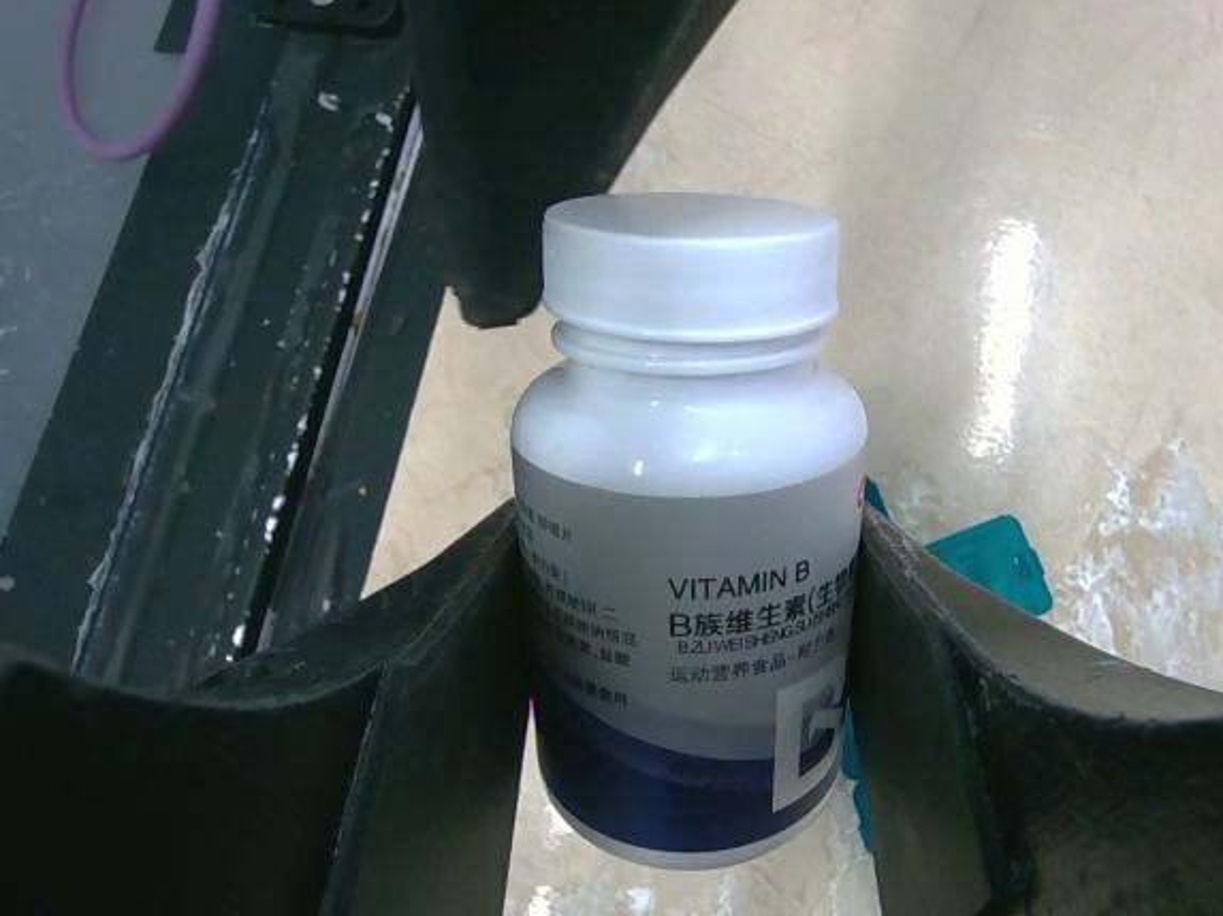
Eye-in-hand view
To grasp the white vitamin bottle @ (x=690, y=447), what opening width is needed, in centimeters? It's about 4.5 cm across.
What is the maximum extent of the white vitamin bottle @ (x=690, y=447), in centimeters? Looks like 9.4 cm.
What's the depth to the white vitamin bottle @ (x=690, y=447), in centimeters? It's about 9.9 cm away.
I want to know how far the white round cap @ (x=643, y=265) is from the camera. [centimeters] Roughly 9.5 cm from the viewpoint.
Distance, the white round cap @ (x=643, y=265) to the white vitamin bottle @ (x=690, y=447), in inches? Looks like 0.9 in.
